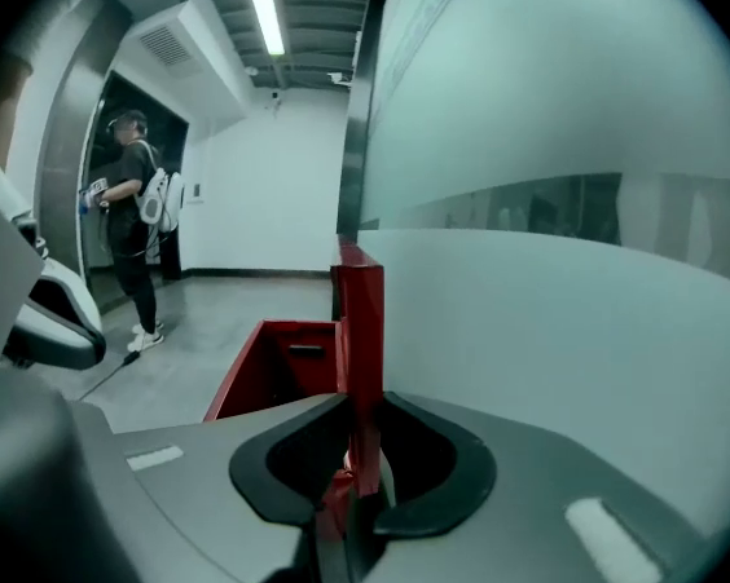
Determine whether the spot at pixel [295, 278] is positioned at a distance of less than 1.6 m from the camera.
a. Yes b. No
b
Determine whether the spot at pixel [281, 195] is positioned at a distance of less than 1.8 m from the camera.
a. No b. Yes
a
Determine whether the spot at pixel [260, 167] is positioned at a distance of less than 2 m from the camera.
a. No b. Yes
a
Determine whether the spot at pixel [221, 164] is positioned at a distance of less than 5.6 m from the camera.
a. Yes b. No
a
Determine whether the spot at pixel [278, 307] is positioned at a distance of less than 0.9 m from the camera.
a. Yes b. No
b
